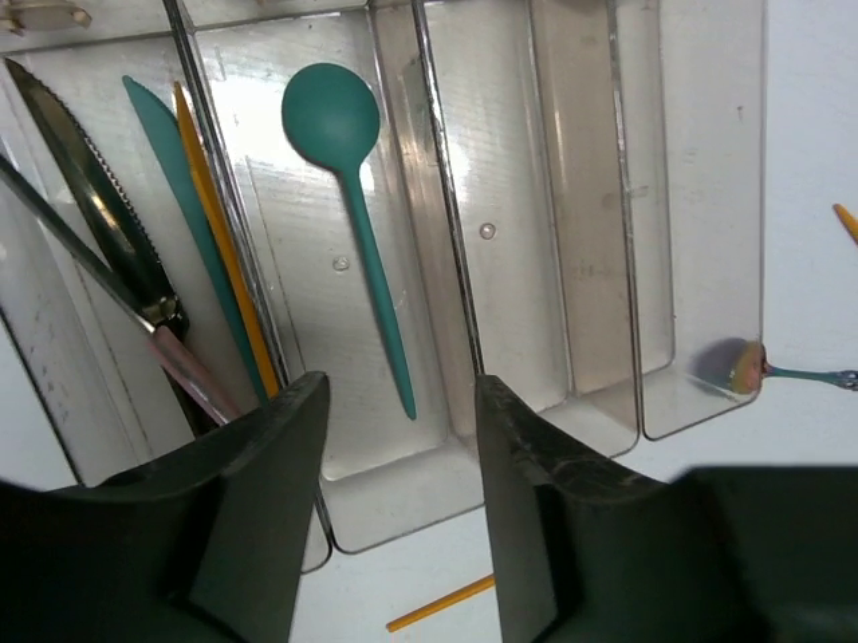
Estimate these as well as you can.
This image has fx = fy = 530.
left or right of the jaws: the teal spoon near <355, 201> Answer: Left.
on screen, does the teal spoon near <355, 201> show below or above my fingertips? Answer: Above.
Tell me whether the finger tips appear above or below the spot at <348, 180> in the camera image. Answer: Below.
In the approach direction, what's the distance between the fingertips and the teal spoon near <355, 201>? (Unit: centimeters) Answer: Approximately 11.8 centimeters.
